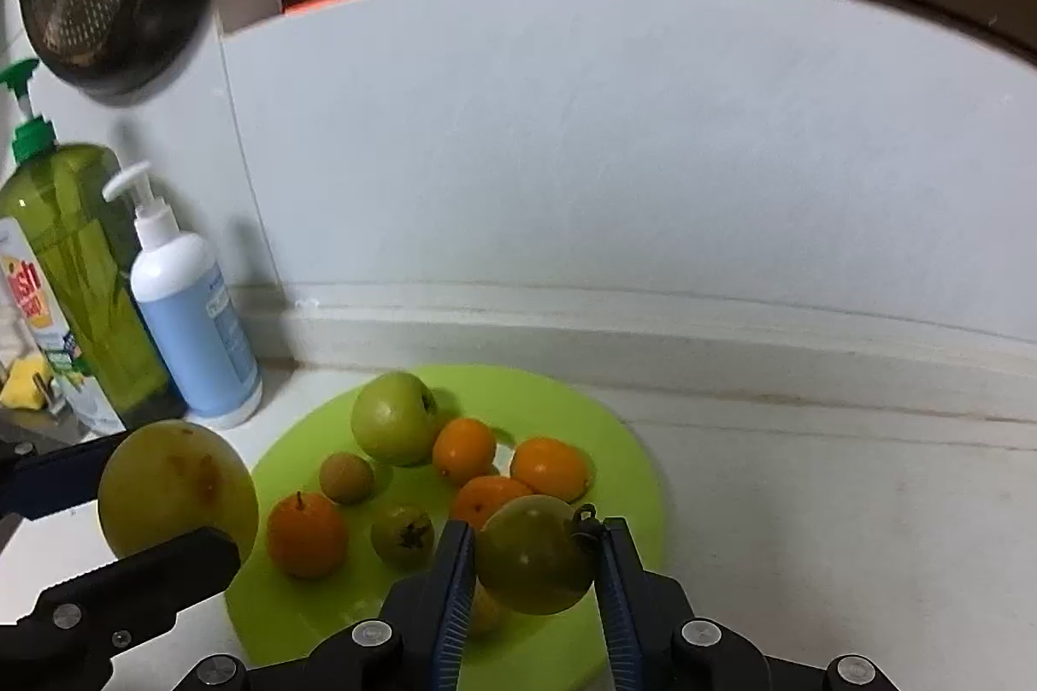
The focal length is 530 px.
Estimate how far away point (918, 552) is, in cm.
21.9
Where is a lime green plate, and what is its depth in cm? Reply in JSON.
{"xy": [613, 437], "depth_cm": 27.5}
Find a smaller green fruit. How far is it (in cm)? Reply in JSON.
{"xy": [536, 554], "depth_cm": 11.0}
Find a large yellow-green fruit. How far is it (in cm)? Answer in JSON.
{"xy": [177, 493], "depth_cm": 10.6}
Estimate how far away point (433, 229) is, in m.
0.30
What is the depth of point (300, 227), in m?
0.32
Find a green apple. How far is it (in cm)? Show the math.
Position in the image: (395, 417)
Opposite edges: (378, 461), (420, 378)
Apparent size = √((420 - 378)² + (461 - 378)²) = 93 px
Physical size ≈ 4.9 cm
Depth = focal length · physical size / apparent size = 530 · 4.9 / 93 = 27.9 cm
